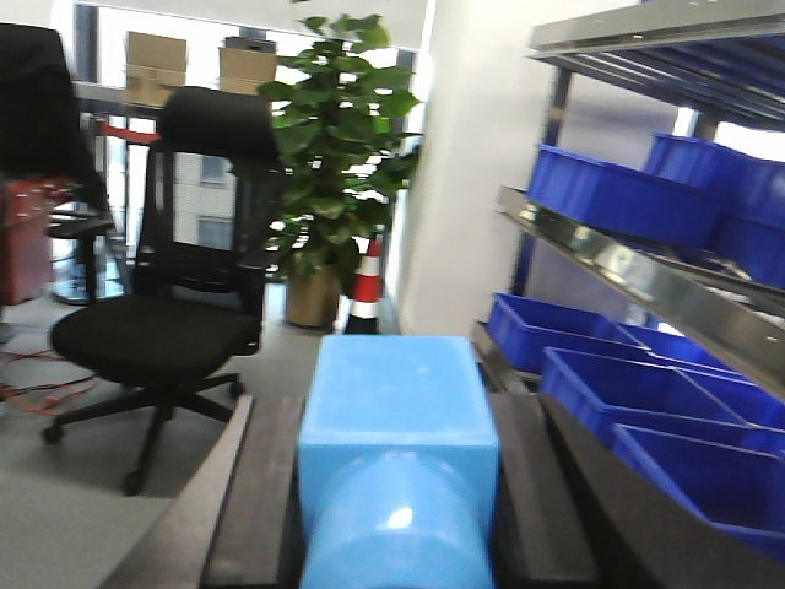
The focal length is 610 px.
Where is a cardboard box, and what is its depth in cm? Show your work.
Pixel: (156, 58)
Edge pixels: (152, 104), (158, 36)
Span in the image = √((158 − 152)² + (104 − 36)²) = 68 px
Real span ≈ 26.6 cm
Distance from the camera = focal length × real span ÷ span in the image = 610 × 26.6 ÷ 68 = 238.6 cm
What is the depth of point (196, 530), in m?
0.078
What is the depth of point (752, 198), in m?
1.602
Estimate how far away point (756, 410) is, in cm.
184.2
